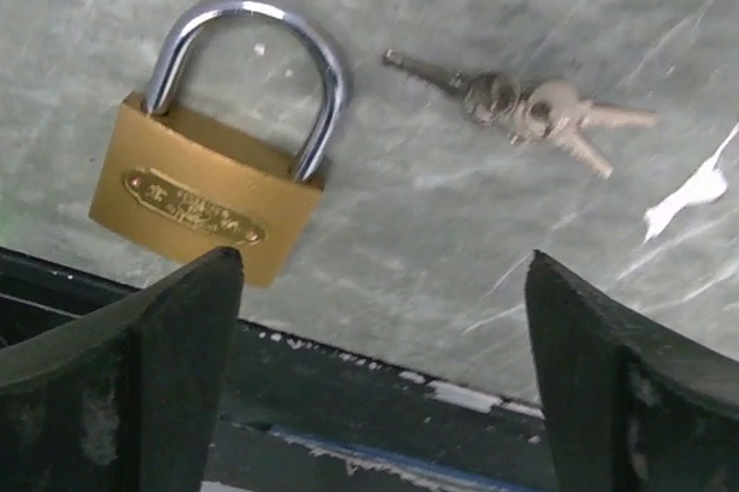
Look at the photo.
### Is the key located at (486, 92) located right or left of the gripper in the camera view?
right

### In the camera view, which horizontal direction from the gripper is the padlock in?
left

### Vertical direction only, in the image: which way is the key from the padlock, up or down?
up

